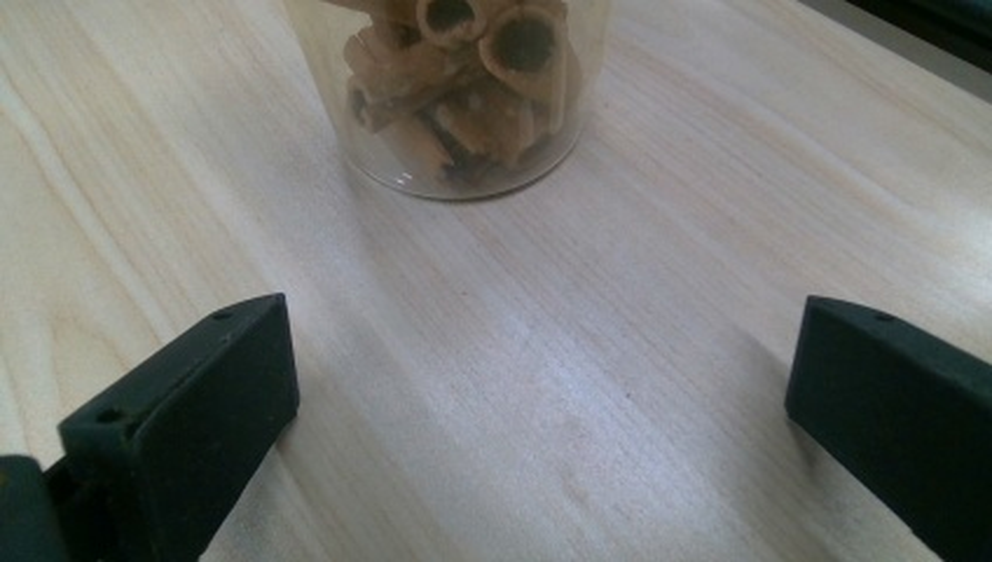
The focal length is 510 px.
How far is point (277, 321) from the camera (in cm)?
7.6
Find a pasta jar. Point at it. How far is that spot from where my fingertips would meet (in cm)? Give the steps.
Where the fingertips would meet: at (535, 310), depth: about 11.2 cm
Pasta jar: at (452, 78), depth: about 9.4 cm
Forward = object depth - fingertip depth = 9.4 - 11.2 = -1.8 cm
Right of the fingertips: about -1.7 cm
Down from the fingertips: about -4.4 cm
Distance = sqrt(forward^2 + right^2 + down^2) = sqrt((-1.8)^2 + (-1.7)^2 + (-4.4)^2) = 5.0 cm
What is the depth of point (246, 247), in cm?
11.2
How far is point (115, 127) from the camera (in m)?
0.128
